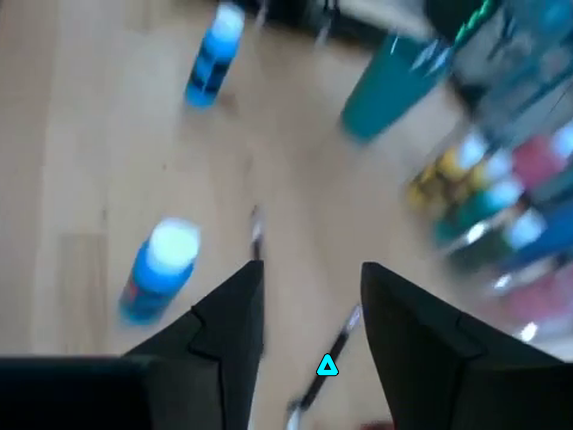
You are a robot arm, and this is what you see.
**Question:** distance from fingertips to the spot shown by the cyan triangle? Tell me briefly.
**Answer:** roughly 9.4 in

